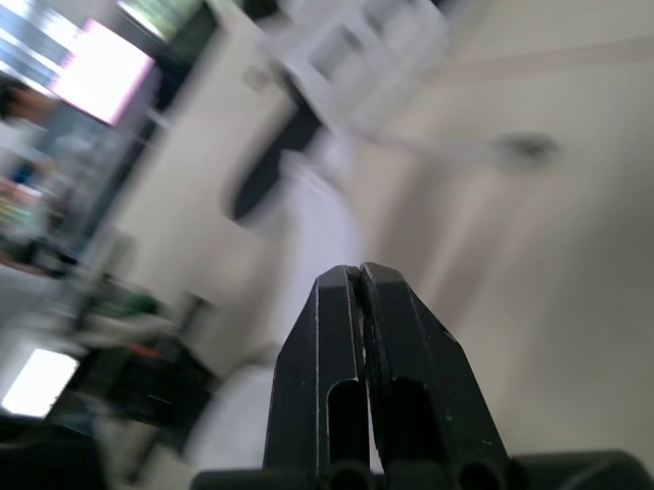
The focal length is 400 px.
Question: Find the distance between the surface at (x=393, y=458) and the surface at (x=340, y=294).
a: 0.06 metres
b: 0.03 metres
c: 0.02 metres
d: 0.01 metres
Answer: b

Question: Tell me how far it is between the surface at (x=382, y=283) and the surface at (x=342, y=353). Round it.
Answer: 0.02 metres.

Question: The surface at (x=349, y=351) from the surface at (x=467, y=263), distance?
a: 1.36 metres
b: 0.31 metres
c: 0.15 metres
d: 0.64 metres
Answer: c

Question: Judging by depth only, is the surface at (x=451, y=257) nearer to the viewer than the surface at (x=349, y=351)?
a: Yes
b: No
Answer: b

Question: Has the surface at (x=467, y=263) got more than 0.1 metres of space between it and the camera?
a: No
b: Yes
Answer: b

